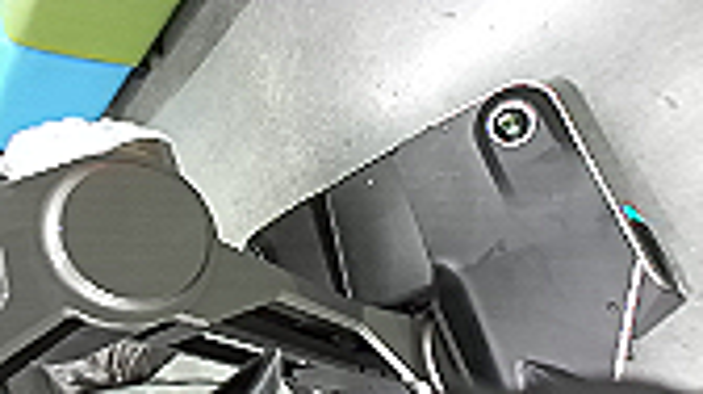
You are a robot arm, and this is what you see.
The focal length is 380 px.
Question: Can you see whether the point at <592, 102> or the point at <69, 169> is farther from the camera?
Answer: point at <592, 102>

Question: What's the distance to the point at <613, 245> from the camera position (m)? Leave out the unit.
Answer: 0.399

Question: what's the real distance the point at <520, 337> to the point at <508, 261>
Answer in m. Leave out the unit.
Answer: 0.089

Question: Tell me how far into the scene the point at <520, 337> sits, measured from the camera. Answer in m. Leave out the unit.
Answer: 0.447

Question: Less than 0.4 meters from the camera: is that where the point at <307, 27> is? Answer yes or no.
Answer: No.

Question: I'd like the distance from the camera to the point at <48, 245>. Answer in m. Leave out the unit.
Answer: 0.222

